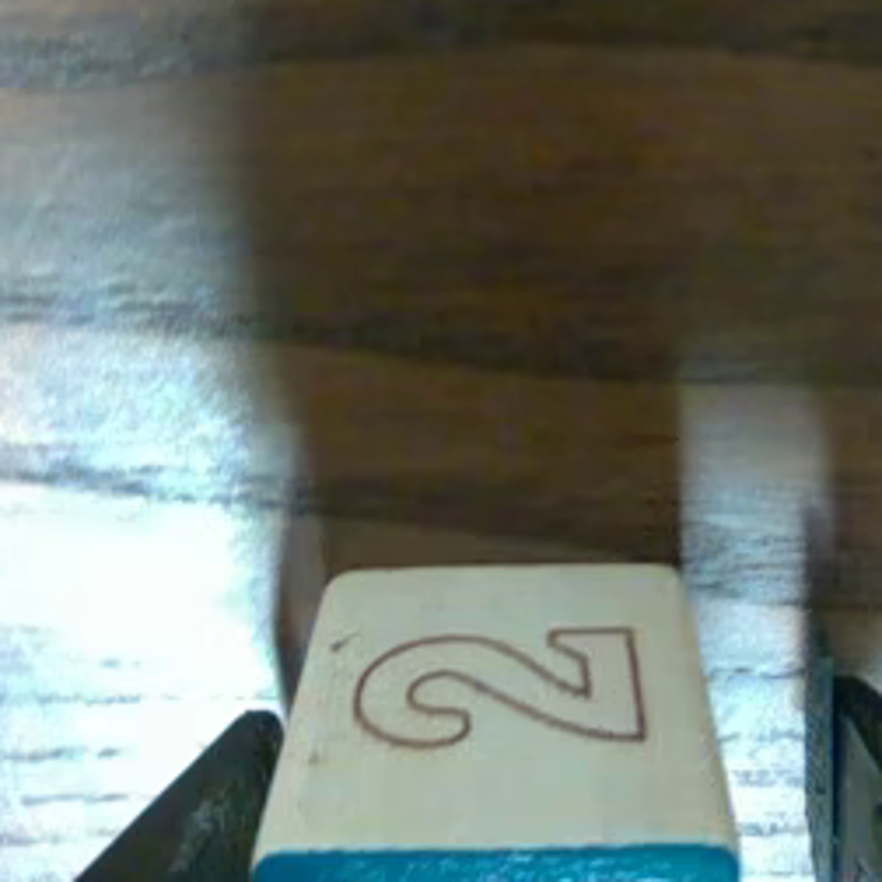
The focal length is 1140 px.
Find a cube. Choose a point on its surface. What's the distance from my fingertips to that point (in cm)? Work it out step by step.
Where the fingertips would meet: pixel (518, 793), depth ≈ 9.5 cm
Cube: pixel (498, 866), depth ≈ 6.8 cm
Forward = object depth - fingertip depth = 6.8 - 9.5 = -2.7 cm
Right of the fingertips ≈ -0.1 cm
Down from the fingertips ≈ -0.5 cm
Distance = √(forward² + right² + down²) = √((-2.7)² + (-0.1)² + (-0.5)²) = 2.7 cm
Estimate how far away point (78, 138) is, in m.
0.081
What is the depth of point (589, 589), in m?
0.091
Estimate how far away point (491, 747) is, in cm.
7.6
